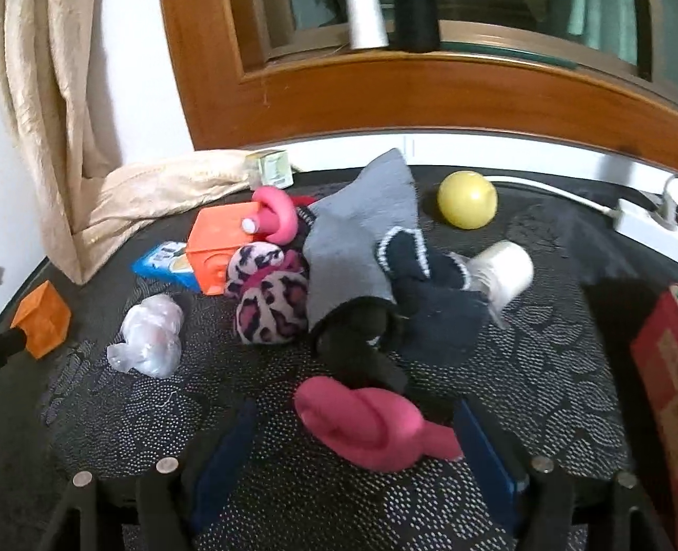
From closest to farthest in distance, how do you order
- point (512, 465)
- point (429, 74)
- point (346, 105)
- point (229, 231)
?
point (512, 465)
point (229, 231)
point (429, 74)
point (346, 105)

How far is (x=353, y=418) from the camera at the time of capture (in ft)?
0.385

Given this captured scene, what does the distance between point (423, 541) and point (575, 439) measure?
0.317 feet

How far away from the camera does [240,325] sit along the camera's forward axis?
189 mm

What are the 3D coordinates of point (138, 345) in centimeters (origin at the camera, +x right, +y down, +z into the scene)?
(-12.8, 4.1, 17.4)

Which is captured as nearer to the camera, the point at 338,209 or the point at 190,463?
the point at 190,463

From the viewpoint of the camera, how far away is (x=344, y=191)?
0.237 meters

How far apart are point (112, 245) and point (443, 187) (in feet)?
1.358

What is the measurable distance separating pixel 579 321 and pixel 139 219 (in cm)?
51.7

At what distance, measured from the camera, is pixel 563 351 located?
165 mm

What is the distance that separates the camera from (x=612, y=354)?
154mm

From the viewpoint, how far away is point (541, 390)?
148 millimetres

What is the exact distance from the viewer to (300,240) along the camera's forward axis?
0.238 meters

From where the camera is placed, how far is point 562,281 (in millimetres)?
214

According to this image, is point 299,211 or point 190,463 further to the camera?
point 299,211

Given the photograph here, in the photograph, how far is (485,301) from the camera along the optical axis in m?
0.163

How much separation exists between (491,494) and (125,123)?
0.653 m

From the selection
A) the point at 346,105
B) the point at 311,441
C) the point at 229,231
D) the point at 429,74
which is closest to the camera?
the point at 311,441

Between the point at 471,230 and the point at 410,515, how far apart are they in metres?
0.242

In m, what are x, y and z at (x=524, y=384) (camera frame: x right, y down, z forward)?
(0.106, 0.059, 0.154)

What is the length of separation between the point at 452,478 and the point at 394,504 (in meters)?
0.030

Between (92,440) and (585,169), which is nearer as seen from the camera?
(92,440)

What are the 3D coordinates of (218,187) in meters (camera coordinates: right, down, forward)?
(-0.174, -0.131, 0.437)
